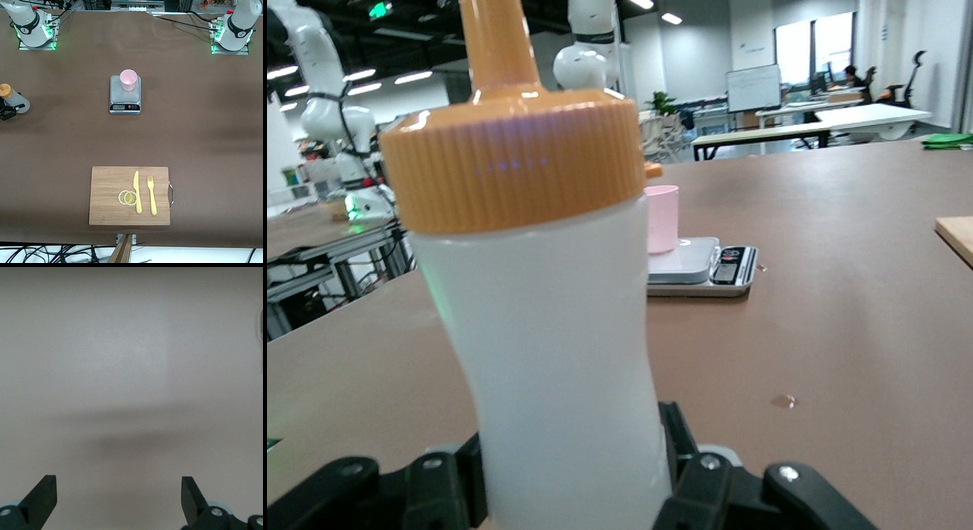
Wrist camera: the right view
> how much to move the arm left or right and up or down so it lines up with the bottle near (x=544, y=320)
I need it in m.
0.004 meters to the left, then 0.059 meters up.
